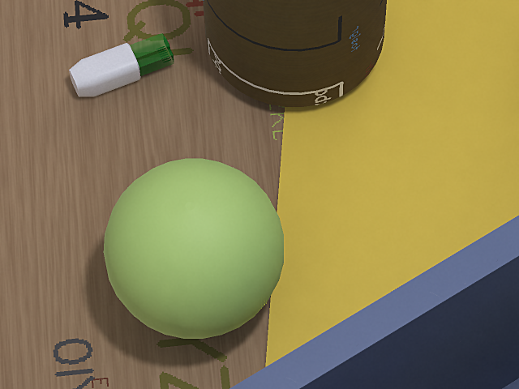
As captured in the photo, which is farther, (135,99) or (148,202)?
(135,99)

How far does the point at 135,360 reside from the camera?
2.469ft

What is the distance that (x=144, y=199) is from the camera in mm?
715

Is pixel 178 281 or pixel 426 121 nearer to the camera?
pixel 178 281

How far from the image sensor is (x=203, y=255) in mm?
704

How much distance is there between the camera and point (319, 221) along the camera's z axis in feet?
2.55

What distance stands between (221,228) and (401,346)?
9.7 centimetres

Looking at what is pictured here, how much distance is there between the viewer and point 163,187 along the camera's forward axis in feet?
2.35

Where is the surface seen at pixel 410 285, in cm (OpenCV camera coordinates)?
(4.8, 2.9, 63.1)

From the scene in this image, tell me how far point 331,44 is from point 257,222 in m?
0.09

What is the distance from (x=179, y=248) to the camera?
0.70m

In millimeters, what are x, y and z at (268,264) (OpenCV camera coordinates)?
(3, 25, 719)

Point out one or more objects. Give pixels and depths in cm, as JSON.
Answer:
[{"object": "plug", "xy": [120, 66], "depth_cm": 79.9}]

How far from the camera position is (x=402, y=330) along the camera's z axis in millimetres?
627

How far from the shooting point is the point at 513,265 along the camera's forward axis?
640mm

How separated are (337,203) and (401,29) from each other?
0.279 ft

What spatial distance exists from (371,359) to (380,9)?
188 mm
